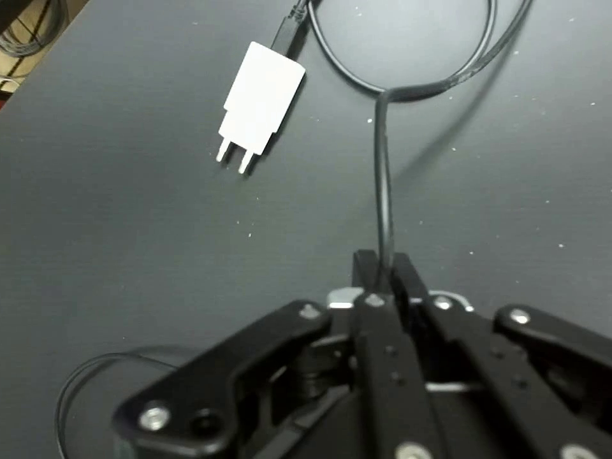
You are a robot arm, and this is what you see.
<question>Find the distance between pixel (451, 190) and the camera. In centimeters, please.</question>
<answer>32.2cm</answer>
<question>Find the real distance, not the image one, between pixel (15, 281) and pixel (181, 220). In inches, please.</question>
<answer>6.6in</answer>
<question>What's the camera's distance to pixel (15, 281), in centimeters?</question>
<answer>40.3cm</answer>
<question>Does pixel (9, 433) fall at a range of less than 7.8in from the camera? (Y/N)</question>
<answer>N</answer>
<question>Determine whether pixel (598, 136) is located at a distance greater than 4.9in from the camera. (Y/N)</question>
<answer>Y</answer>
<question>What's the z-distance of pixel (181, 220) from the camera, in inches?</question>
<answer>14.3in</answer>
